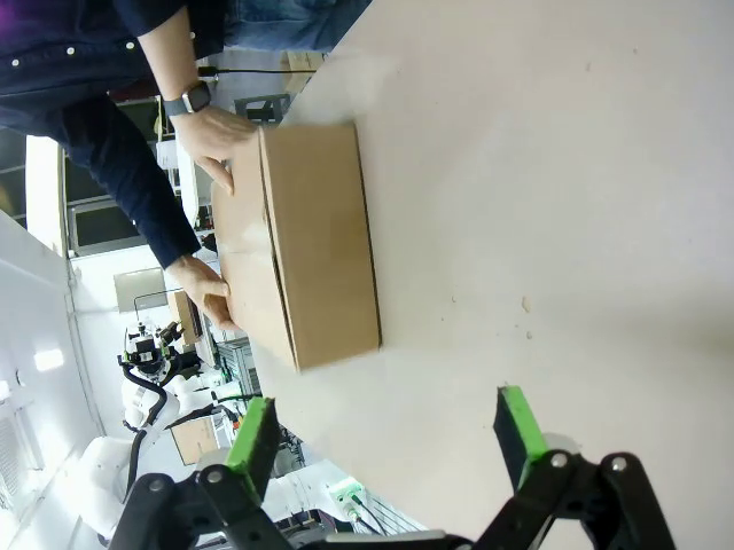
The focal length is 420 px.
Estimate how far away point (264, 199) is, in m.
0.393
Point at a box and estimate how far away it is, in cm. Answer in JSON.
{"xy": [291, 228], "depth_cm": 39.9}
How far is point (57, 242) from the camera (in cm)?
367.7
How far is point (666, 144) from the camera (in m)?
0.166
